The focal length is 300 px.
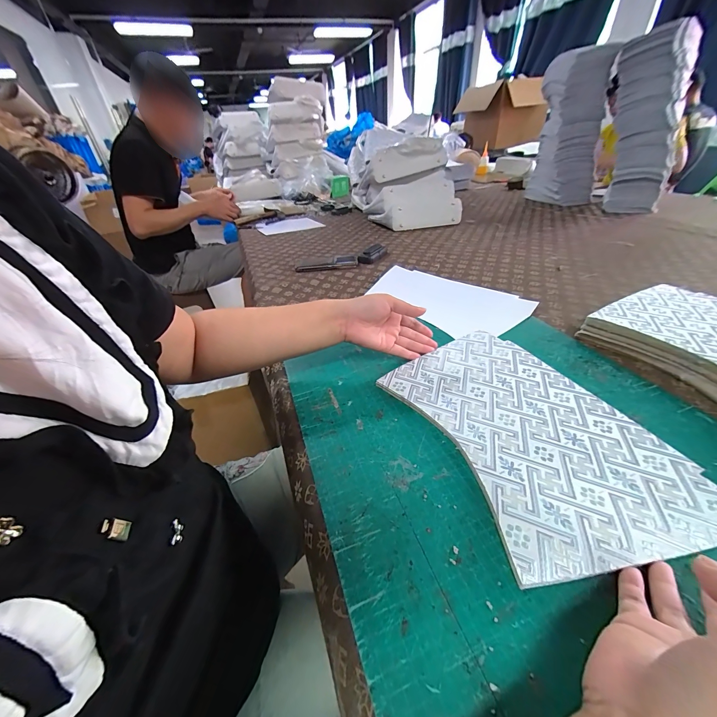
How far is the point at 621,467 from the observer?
29.1 centimetres

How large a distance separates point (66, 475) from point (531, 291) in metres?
0.75

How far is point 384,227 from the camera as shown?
46.50 inches

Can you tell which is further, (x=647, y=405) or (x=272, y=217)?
(x=272, y=217)

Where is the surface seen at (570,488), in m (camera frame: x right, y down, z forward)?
(0.195, 0.119, 0.277)

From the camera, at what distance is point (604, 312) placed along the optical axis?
471 mm

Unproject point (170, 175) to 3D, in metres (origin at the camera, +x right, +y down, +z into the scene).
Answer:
(-0.811, -0.790, 1.301)

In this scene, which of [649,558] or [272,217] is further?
[272,217]

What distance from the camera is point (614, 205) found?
1.18m

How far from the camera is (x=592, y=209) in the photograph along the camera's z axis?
4.056 feet

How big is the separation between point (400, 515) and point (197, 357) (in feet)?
0.98

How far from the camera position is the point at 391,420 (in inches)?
14.52

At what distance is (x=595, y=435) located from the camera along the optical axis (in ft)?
1.06

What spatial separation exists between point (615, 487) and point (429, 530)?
17.7 cm

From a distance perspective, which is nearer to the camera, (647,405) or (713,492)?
(713,492)

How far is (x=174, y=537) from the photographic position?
0.20m

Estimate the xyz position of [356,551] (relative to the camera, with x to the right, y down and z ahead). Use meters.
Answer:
(-0.001, 0.163, 0.255)

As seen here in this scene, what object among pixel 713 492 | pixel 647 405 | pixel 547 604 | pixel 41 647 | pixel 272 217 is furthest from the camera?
pixel 272 217

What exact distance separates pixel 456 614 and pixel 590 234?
3.783 feet

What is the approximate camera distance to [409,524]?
0.27m

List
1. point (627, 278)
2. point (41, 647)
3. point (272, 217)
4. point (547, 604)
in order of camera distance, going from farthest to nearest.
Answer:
point (272, 217), point (627, 278), point (547, 604), point (41, 647)

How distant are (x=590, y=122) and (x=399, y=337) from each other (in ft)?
4.69

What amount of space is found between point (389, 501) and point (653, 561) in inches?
7.91
